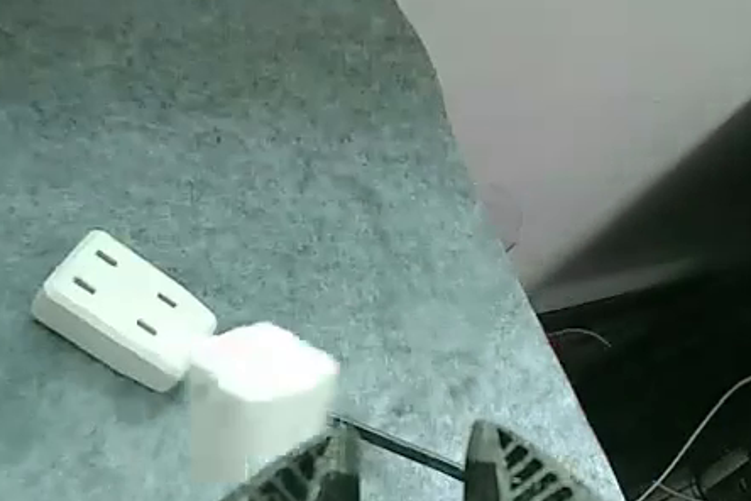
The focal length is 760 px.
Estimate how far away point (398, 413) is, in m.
0.294
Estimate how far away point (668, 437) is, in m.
1.116
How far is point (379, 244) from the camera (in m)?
0.326
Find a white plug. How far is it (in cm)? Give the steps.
Position in the image: (105, 300)
Endpoints: (58, 267), (190, 356)
Size in pixels = sqrt((190 - 58)**2 + (356 - 267)**2) = 159 px
Actual size ~ 4.7 cm
Distance = focal length * actual size / size in pixels = 760 * 4.7 / 159 = 22.5 cm
